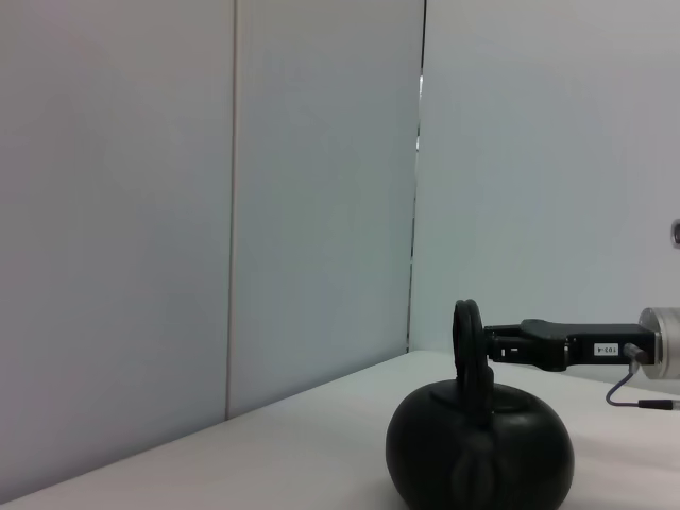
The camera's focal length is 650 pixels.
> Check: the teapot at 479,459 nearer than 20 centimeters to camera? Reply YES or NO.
NO.
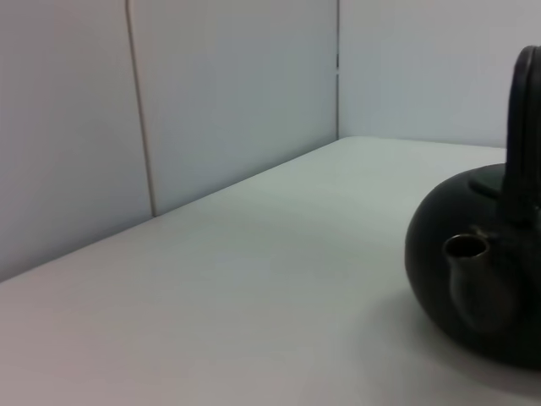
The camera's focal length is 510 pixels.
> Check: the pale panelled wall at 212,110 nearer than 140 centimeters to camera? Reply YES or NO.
YES.
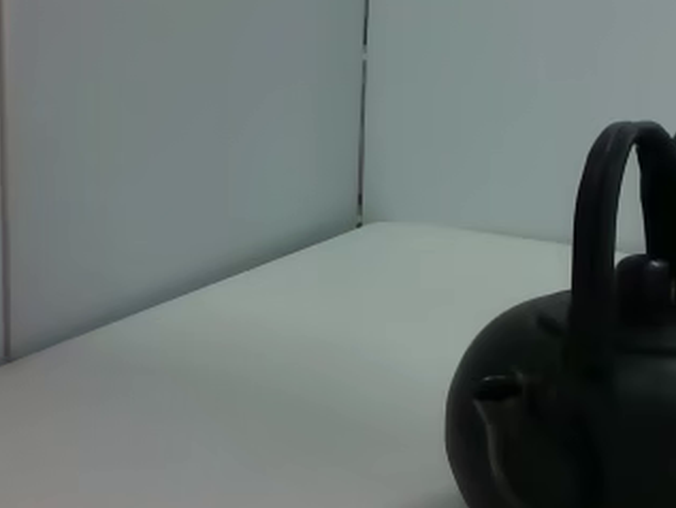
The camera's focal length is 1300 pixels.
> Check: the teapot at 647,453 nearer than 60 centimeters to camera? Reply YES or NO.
YES.
